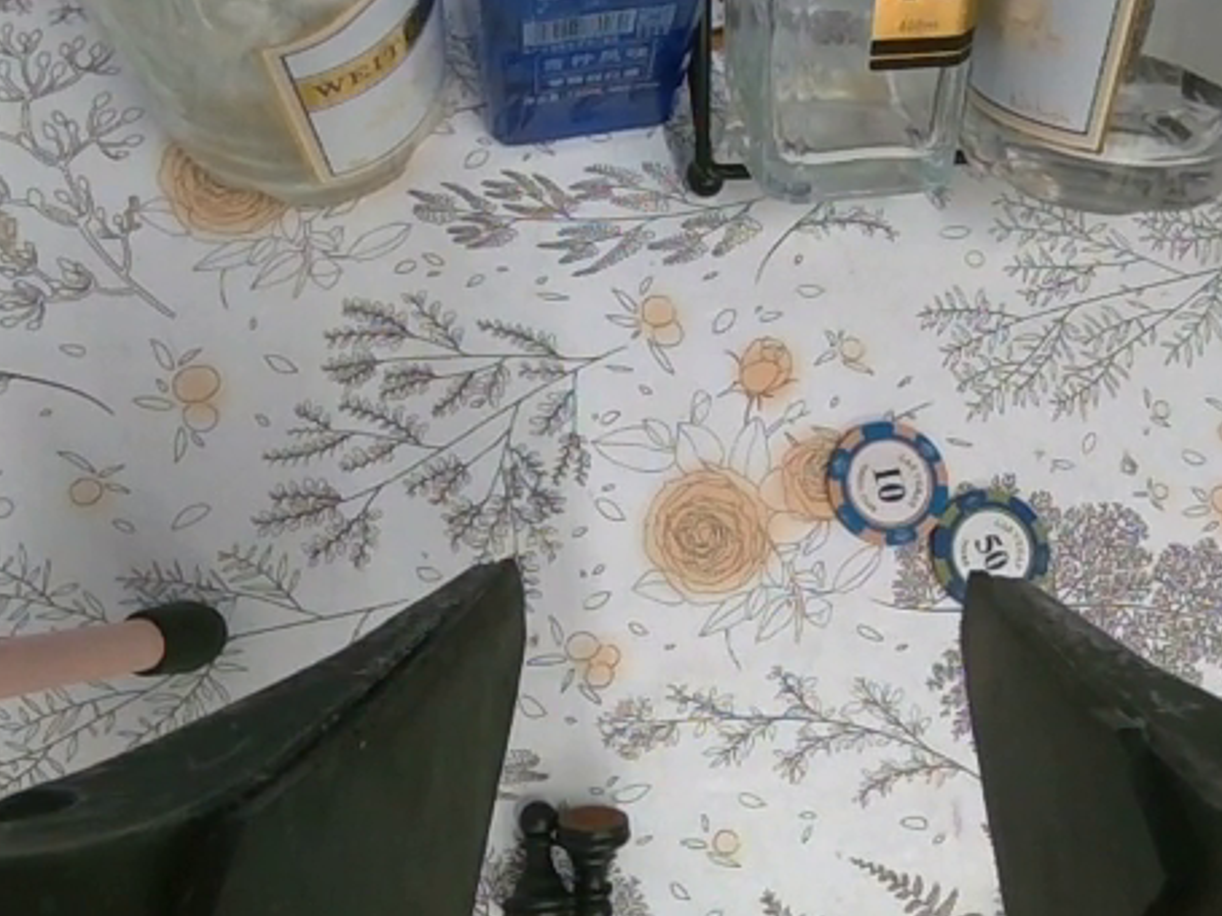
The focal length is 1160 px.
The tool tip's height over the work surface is twenty-one centimetres.
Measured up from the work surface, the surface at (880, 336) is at zero centimetres.
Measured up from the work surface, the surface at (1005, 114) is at six centimetres.
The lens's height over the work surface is thirty-five centimetres.
